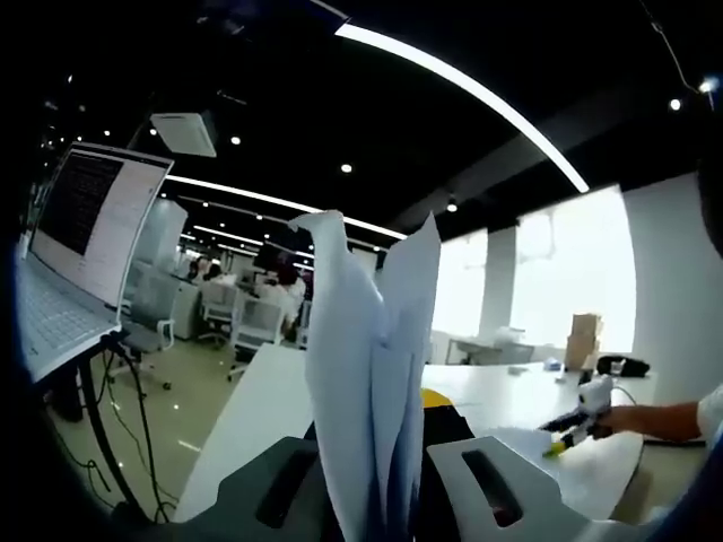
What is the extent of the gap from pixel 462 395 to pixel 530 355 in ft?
5.386

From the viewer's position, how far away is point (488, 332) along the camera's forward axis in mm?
3146

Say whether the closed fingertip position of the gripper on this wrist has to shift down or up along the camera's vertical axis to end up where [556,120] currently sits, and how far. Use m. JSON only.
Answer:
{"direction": "up", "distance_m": 1.444}

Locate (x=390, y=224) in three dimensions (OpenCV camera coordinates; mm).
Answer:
(143, -979, 4801)

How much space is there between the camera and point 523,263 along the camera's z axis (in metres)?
2.888

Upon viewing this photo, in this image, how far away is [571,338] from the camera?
4.309 feet

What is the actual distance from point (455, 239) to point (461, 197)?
135.6cm

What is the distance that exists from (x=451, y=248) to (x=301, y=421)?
454.4 cm

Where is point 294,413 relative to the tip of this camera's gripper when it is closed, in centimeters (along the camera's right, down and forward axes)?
(-18.6, 25.0, 28.9)

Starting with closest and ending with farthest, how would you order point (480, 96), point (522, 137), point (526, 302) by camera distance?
point (480, 96)
point (522, 137)
point (526, 302)

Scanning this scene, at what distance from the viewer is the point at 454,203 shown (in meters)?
3.194

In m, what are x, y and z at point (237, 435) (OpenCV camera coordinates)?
(-0.235, 0.263, 0.261)

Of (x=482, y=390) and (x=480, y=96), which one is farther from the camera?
(x=480, y=96)

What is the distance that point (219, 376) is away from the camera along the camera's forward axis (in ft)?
6.276

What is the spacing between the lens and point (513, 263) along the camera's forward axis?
10.018ft

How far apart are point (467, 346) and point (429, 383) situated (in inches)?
97.25

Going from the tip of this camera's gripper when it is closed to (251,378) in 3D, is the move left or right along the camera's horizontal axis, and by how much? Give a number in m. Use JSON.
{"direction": "left", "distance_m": 0.355}

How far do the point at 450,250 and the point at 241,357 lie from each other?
161.16 inches

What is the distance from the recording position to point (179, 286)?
2371mm

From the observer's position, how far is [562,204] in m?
2.384

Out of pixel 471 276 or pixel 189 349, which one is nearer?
pixel 189 349

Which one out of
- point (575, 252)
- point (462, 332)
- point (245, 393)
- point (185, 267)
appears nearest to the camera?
point (245, 393)

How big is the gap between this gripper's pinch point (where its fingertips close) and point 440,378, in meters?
1.000

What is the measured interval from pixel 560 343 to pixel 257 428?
2876 millimetres

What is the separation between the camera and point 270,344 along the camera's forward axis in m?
0.988

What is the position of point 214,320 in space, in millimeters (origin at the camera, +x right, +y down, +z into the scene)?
(-2421, 687, 2722)

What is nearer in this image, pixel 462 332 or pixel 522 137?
pixel 522 137
